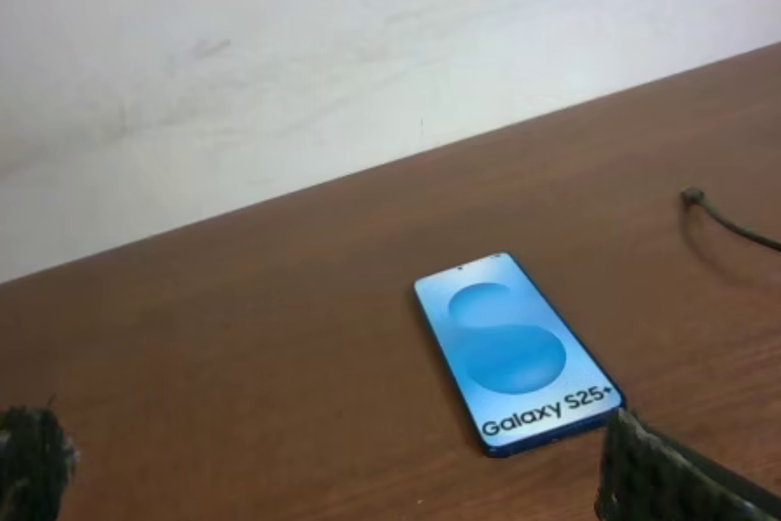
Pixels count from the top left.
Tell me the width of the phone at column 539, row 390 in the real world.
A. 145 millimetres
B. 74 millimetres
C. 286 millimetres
B

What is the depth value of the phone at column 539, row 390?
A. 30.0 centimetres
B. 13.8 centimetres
A

